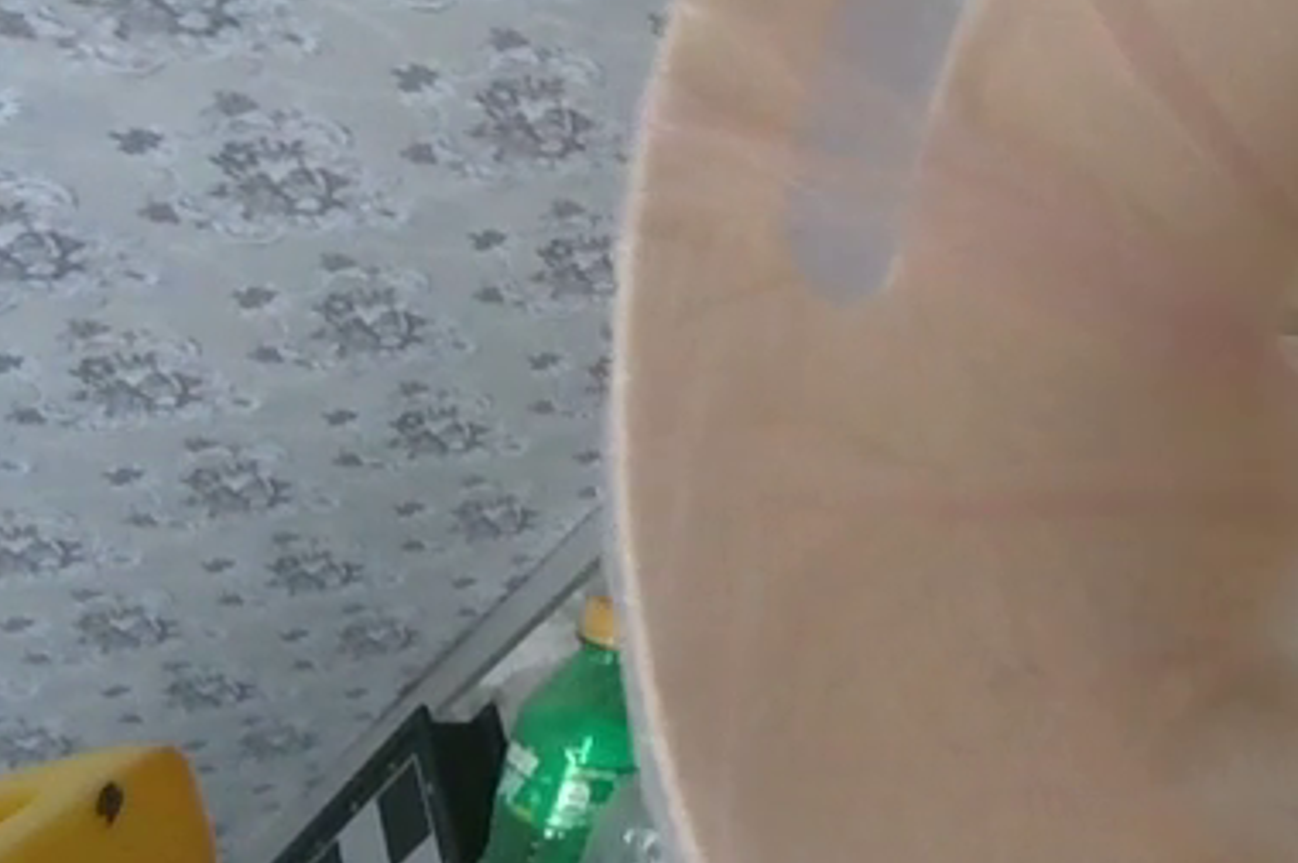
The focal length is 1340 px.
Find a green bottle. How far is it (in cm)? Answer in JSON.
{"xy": [566, 758], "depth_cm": 55.9}
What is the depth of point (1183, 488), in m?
0.28
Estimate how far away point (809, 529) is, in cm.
19.9
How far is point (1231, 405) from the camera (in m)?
0.30
